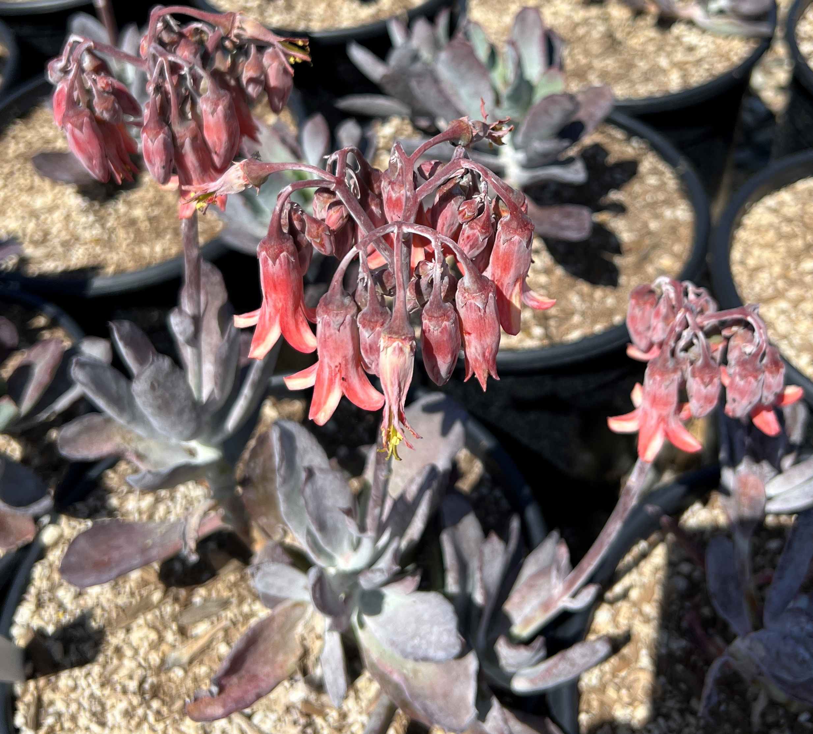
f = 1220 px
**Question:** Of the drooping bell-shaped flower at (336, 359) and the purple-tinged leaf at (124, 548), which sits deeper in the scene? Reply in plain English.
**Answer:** The purple-tinged leaf is deeper.

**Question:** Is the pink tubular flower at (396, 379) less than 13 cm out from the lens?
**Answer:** No.

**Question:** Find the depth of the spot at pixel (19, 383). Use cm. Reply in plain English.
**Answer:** It's about 43.5 cm away.

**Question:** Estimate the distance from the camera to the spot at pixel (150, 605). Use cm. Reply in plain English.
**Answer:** 42.3 cm.

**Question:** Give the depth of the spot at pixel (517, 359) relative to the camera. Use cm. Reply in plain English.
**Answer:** The camera is 46.7 cm from the spot at pixel (517, 359).

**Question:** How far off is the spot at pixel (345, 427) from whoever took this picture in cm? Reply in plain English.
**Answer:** Somewhere near 48.8 cm.

